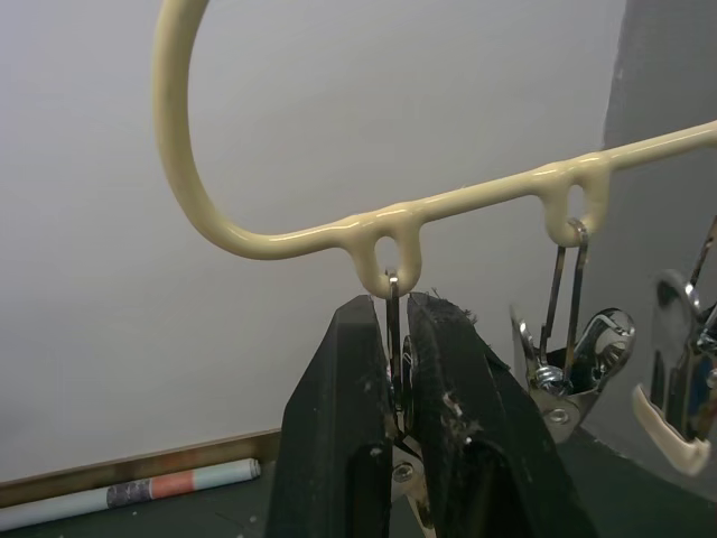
Prompt: What's the range from the camera to the spot at pixel (245, 234)? Answer in centimetres.
Response: About 9.7 centimetres

Prompt: If you stretched a string from the spot at pixel (179, 93) straight to the spot at pixel (424, 322), how long would it be? Answer in centimetres.
Response: About 6.1 centimetres

Prompt: Next, the distance between the spot at pixel (427, 303) and the spot at pixel (245, 234). Answer in centimetres.
Response: About 4.2 centimetres

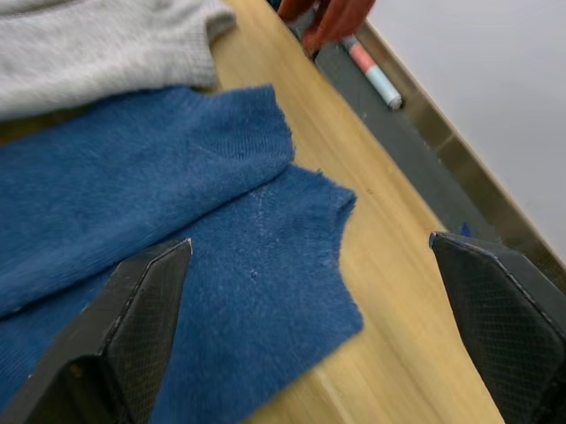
Prompt: What's the range from the camera to the spot at pixel (235, 286)? Answer in centimetres.
Response: About 14.0 centimetres

Prompt: If you stretched a string from the spot at pixel (49, 221) straight to the spot at pixel (327, 212), how long would it be? Answer in centimetres.
Response: About 11.8 centimetres

Prompt: Next, the distance between the spot at pixel (386, 160) and the spot at pixel (422, 219). Answer in centimetres.
Response: About 3.9 centimetres

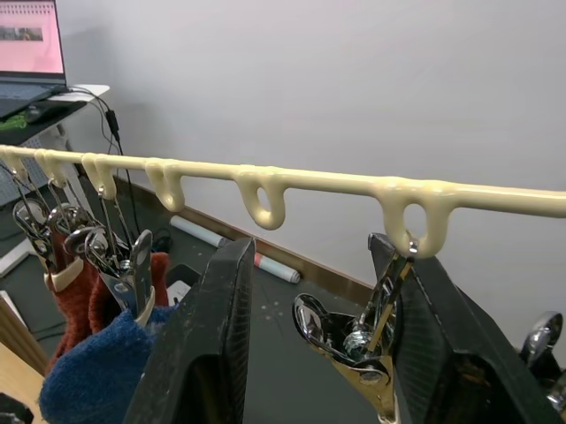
Prompt: What's the range from the camera to the spot at pixel (393, 357)? Answer in centimetres.
Response: About 8.0 centimetres

Prompt: If you stretched a string from the spot at pixel (393, 357) straight to the spot at pixel (481, 334), how long would it be? Answer in centimetres.
Response: About 2.4 centimetres

Prompt: Next, the distance between the spot at pixel (438, 208) and the spot at pixel (389, 343). Answer in centimetres.
Response: About 3.4 centimetres

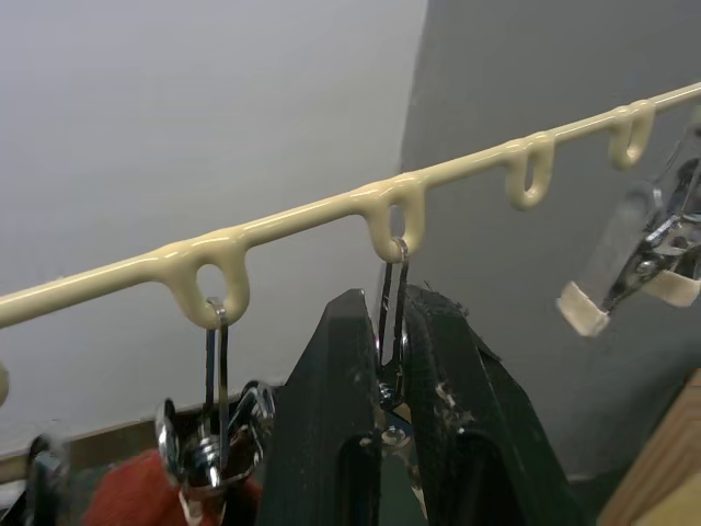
Prompt: What's the range from the camera to the spot at pixel (213, 246)? Answer in centimetres.
Response: About 9.4 centimetres

Prompt: If you stretched a string from the spot at pixel (481, 162) straight to the spot at pixel (328, 398), how long would it be? Answer in centimetres.
Response: About 7.7 centimetres

Prompt: Next, the distance between the spot at pixel (187, 308) and the spot at pixel (538, 444). Answer in centimetres.
Response: About 7.3 centimetres

